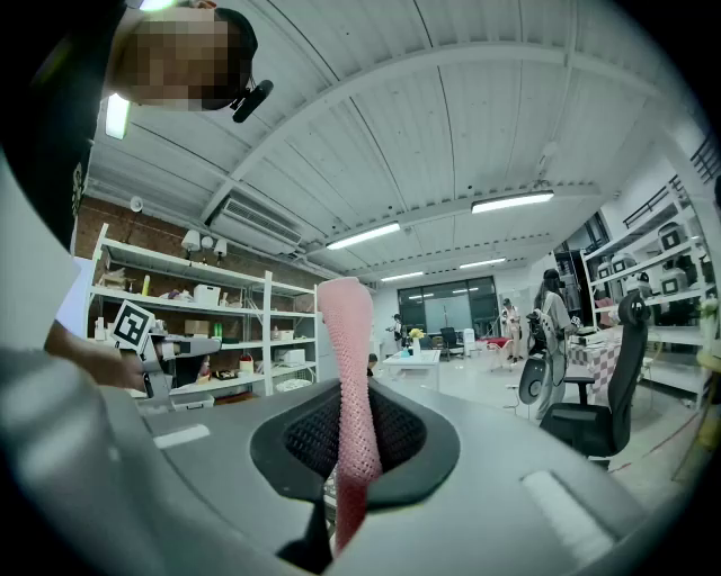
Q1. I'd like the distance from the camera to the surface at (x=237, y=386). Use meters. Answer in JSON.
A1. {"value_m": 2.002}

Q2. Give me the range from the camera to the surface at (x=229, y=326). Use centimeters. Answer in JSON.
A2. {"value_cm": 213.9}

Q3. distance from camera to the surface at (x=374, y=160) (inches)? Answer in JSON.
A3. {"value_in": 61.7}

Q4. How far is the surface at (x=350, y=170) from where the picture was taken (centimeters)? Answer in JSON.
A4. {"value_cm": 169.1}

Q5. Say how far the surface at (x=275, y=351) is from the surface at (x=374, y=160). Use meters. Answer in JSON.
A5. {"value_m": 3.015}

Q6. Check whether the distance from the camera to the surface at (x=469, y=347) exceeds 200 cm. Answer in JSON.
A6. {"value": true}

